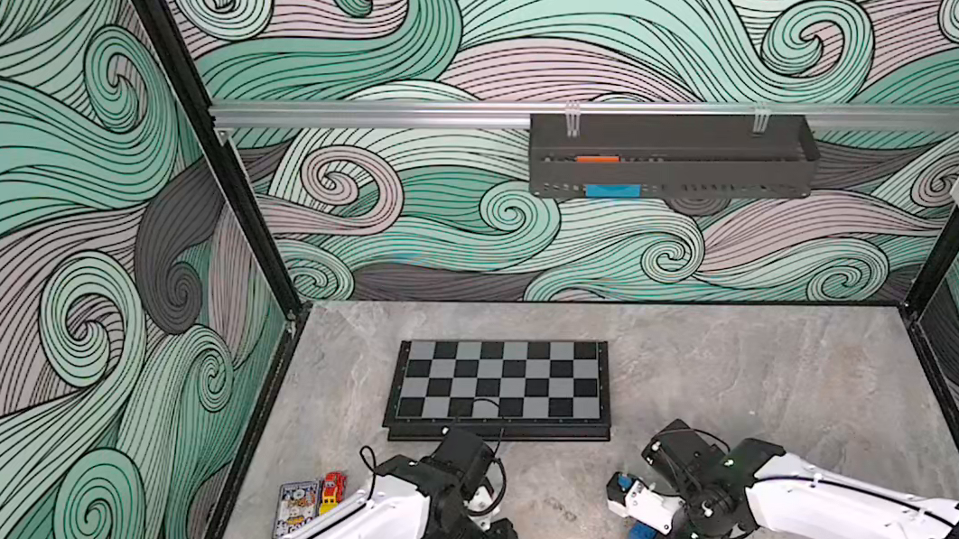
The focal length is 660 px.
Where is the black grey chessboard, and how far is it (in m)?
(536, 390), 1.057 m
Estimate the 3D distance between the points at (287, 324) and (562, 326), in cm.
53.0
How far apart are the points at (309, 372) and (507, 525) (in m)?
0.551
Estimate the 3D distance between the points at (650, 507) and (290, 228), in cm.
80.0
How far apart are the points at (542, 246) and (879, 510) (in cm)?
79.6
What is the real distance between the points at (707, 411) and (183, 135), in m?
0.897
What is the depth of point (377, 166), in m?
1.063
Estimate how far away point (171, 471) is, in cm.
91.3
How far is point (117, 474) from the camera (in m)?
0.808
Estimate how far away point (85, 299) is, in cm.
75.5
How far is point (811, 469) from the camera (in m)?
0.603
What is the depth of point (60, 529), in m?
0.717
